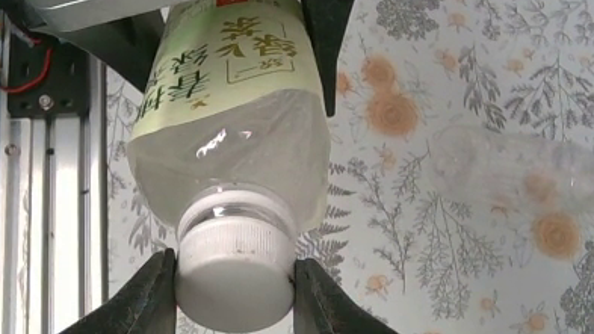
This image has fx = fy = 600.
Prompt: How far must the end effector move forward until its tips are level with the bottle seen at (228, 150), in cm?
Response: 3.6 cm.

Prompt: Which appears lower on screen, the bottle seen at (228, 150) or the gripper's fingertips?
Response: In the shot, the gripper's fingertips appear lower than the bottle seen at (228, 150).

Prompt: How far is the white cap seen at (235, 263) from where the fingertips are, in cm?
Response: I'd put it at 1.1 cm.

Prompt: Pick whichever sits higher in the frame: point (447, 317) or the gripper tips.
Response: In the frame, the gripper tips appear higher than point (447, 317).

